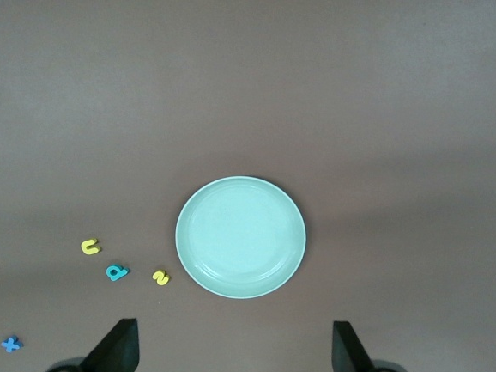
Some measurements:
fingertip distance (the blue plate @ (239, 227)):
361 mm.
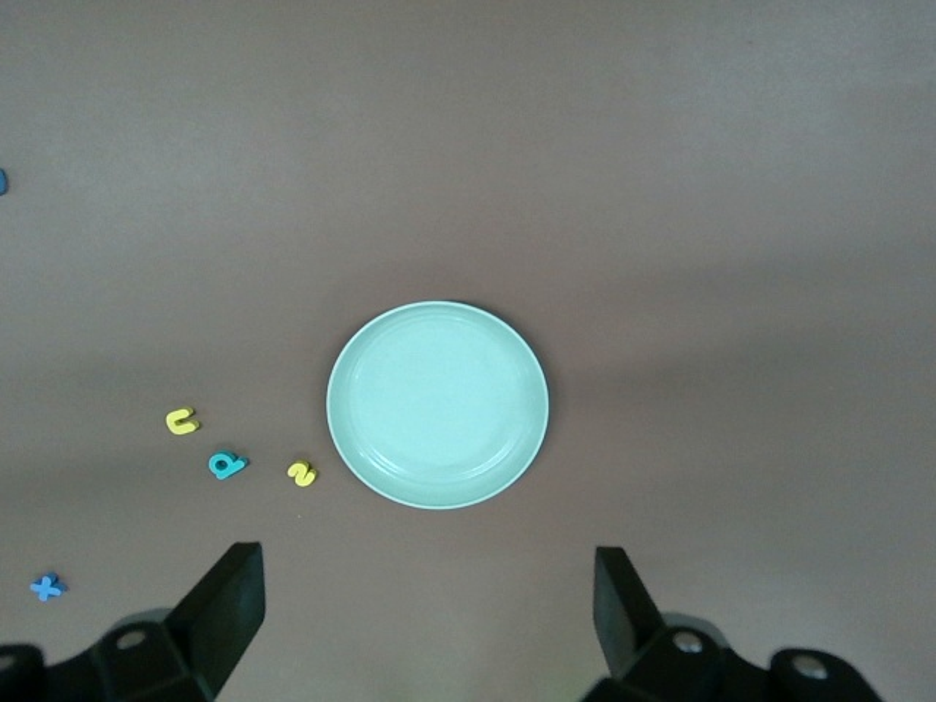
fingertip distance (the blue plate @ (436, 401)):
365 mm.
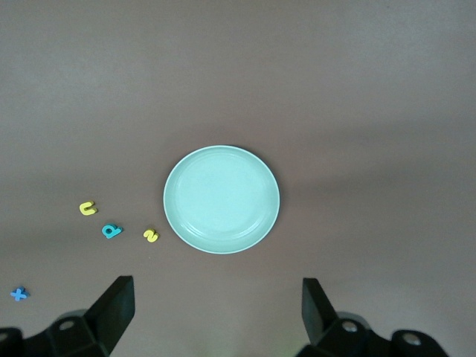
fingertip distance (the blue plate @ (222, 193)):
349 mm.
